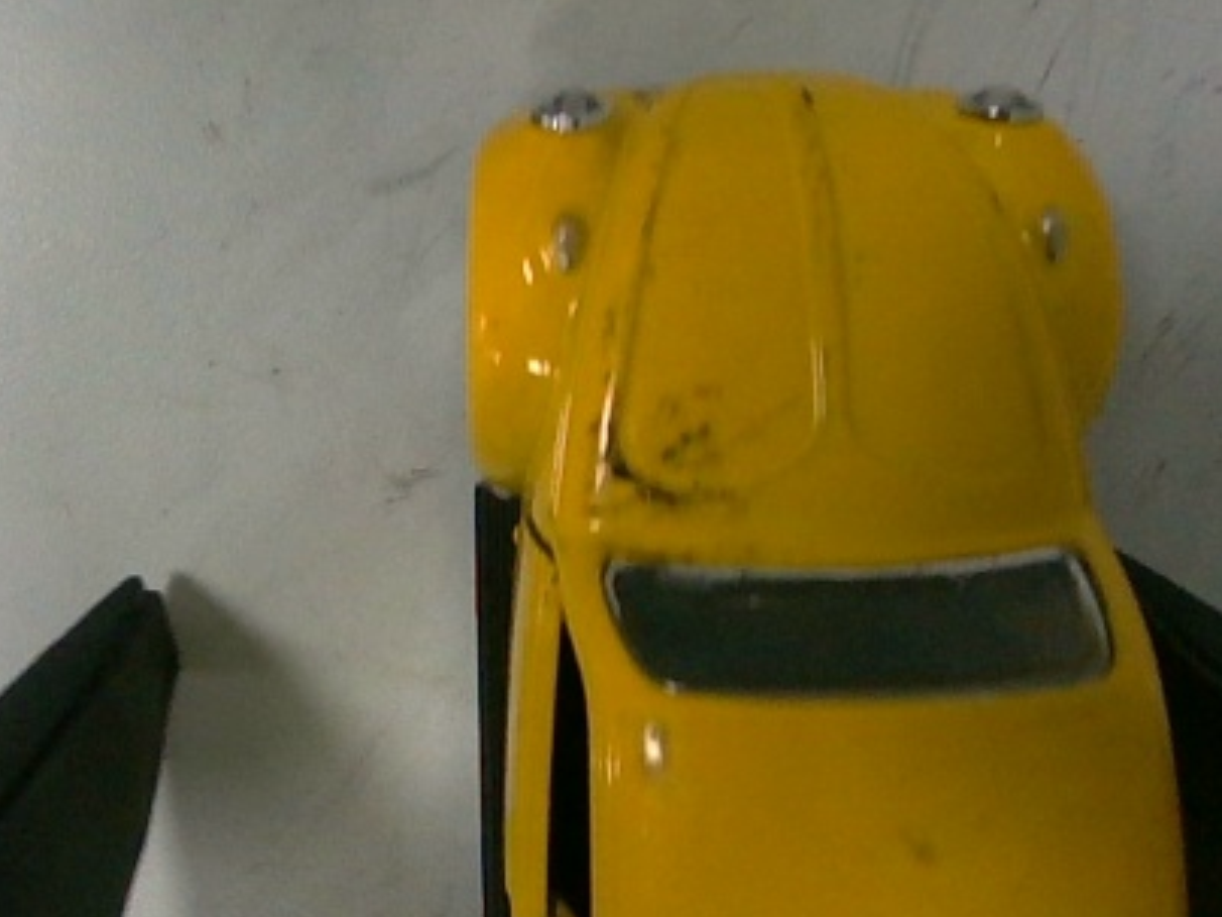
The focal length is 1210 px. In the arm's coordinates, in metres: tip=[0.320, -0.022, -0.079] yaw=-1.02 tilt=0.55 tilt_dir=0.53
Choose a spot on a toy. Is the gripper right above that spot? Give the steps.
Toy: at (793, 494)
Spot straight below the gripper: (558, 596)
Offset right in the image ≈ 0.012 m
Offset up in the image ≈ 0.012 m
Image right, in the arm's axes = (cos(yaw), sin(yaw)) = (cos(-1.02), sin(-1.02)) = (0.523, -0.852)
Image up, in the arm's axes = (-sin(yaw), cos(yaw)) = (0.852, 0.523)
Move = offset right × image right + offset up × image up = 0.012 × (0.523, -0.852) + 0.012 × (0.852, 0.523) = (0.017, -0.004) m
Target = tip + move = (0.320, -0.022) + (0.017, -0.004) = (0.337, -0.026) m
Length of the move = √(0.017² + (-0.004)²) = 0.017 m
Lined up (within 0.02 m)? 0.017 < 0.02, so yes
